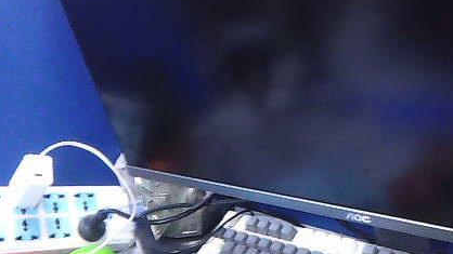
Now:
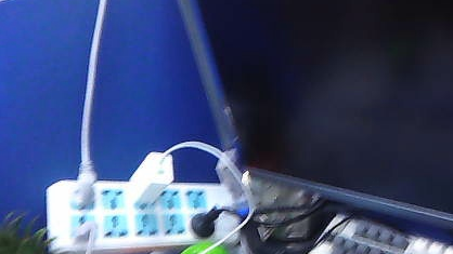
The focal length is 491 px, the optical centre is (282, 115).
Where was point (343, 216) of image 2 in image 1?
[237, 210]
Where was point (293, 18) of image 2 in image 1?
[150, 7]
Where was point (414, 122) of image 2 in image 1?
[272, 109]
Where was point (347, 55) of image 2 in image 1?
[204, 43]
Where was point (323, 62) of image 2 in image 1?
[184, 51]
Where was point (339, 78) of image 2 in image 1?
[201, 67]
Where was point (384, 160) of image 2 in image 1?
[252, 148]
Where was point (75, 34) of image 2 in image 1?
out of view
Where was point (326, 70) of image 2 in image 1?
[188, 60]
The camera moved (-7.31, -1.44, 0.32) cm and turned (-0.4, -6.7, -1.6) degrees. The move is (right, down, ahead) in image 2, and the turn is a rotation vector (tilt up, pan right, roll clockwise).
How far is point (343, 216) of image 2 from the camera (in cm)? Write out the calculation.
Same point in image 1: (237, 210)
Lens distortion: small
Corrected for the turn = (237, 210) rotated by (0.4, 6.7, 1.6) degrees = (292, 206)
Parallax in x = 292 - 343 = -51 px
Pixels from centre = 292 - 282 = 10 px
Depth = (focal length * move right - pixels from centre * move ahead) / parallax = (491 * (-7.31) - 10 * 0.32) / (-51) = (-3589.21 - 3.2) / (-51) = -3592.41 / (-51) = 70.4 cm
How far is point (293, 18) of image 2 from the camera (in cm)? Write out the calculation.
Same point in image 1: (150, 7)
Lens distortion: small
Corrected for the turn = (150, 7) rotated by (0.4, 6.7, 1.6) degrees = (213, 3)
Parallax in x = 213 - 293 = -80 px
Pixels from centre = 213 - 282 = -69 px
Depth = (focal length * move right - pixels from centre * move ahead) / parallax = (491 * (-7.31) - (-69) * 0.32) / (-80) = (-3589.21 - (-22.08)) / (-80) = -3567.13 / (-80) = 44.6 cm
